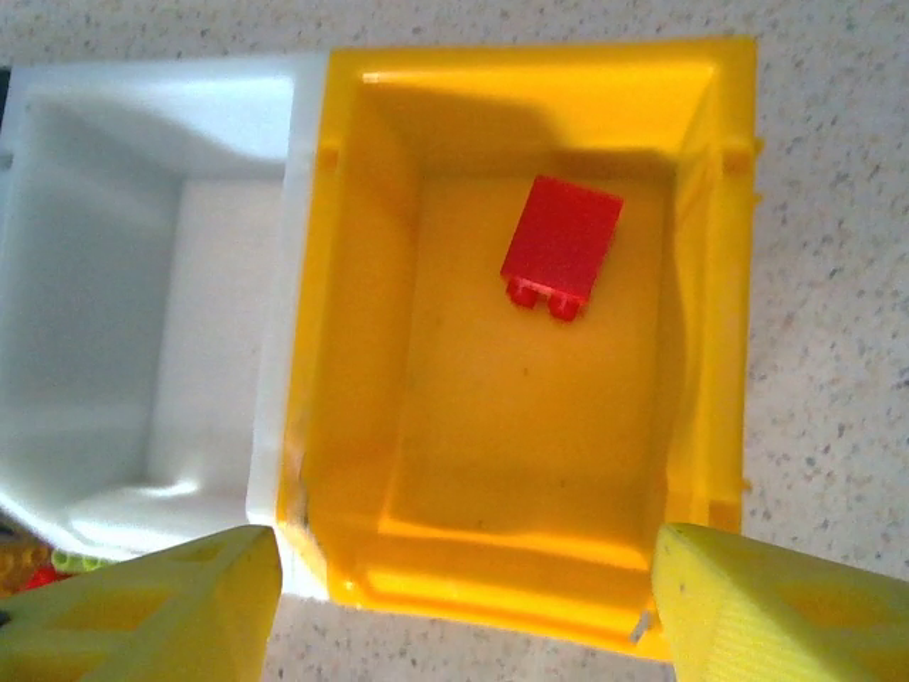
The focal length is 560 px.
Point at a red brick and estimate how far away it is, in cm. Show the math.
Position in the image: (561, 245)
Edge pixels: (515, 232), (602, 263)
Apparent size = √((602 − 515)² + (263 − 232)²) = 92 px
Physical size ≈ 3.2 cm
Distance from the camera = focal length × physical size ÷ apparent size = 560 × 3.2 ÷ 92 = 19.5 cm
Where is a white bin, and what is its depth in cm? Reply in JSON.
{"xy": [142, 100], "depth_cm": 19.3}
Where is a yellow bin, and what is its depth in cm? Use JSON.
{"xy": [696, 284], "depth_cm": 15.3}
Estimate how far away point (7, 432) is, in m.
0.190
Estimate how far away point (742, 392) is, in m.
0.139
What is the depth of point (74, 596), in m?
0.067
